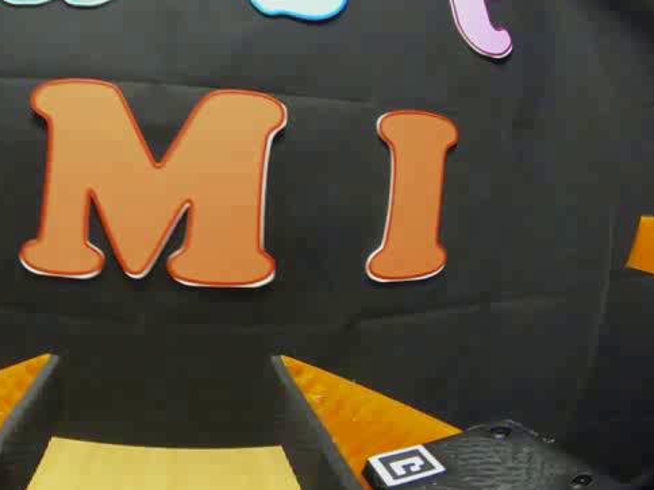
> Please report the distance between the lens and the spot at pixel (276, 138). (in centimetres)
65.2 cm
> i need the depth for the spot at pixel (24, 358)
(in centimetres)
56.9 cm
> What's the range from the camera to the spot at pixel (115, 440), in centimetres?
67.0 cm
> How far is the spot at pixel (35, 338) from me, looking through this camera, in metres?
0.569 m
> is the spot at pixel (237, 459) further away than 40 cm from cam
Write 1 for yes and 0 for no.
1
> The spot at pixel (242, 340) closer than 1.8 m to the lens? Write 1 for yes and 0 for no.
1
